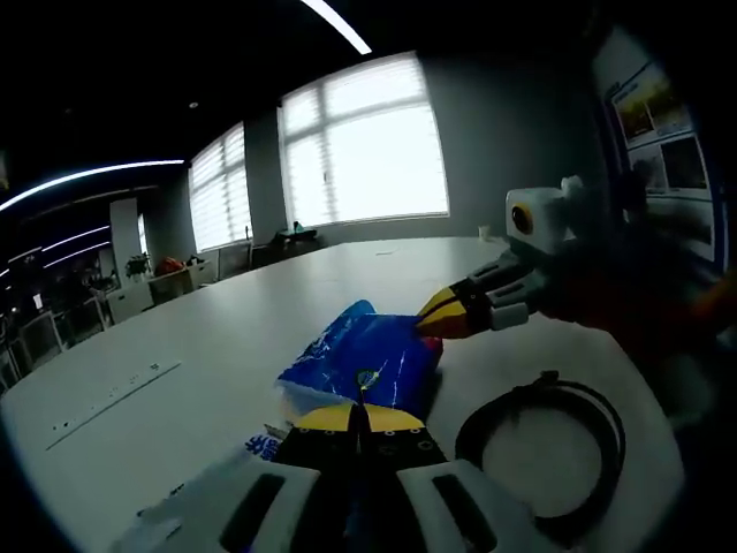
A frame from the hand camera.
What depth would a depth sensor at the camera report for the surface at (425, 297), in meters? Just the number. 0.43
Has the surface at (453, 197) got more than 2.5 metres of space between it and the camera? Yes or no? No
What's the camera depth reading for the surface at (381, 84), in meters? Just the number. 1.89
Estimate the distance between the camera and the surface at (409, 322). In meters, please. Just the number. 0.21
